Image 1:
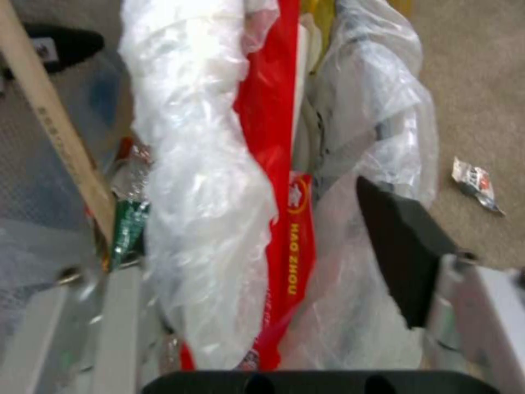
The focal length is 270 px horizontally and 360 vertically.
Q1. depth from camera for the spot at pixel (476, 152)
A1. 564 mm.

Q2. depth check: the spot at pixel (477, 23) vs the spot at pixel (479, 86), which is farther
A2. The spot at pixel (477, 23).

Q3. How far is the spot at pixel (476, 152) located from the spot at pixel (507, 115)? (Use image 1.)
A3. 140 mm.

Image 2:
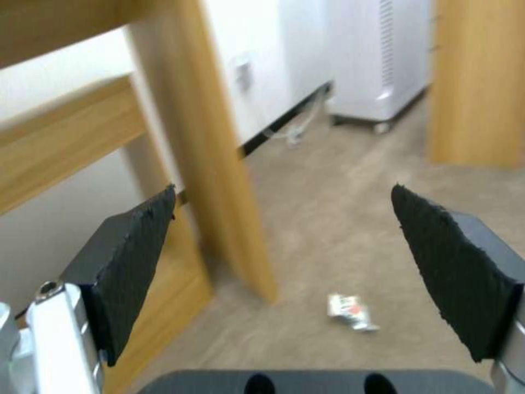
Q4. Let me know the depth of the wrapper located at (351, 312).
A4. 603 mm.

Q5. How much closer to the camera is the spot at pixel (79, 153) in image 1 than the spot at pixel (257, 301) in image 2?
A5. 601 mm.

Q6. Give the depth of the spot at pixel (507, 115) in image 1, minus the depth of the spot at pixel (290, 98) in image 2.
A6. -940 mm.

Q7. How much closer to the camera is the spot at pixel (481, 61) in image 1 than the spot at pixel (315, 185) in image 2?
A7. 297 mm.

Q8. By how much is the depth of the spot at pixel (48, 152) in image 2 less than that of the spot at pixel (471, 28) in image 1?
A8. 345 mm.

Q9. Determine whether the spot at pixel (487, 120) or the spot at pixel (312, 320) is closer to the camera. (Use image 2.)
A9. The spot at pixel (312, 320).

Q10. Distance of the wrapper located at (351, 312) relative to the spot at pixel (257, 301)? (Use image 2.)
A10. 250 mm.

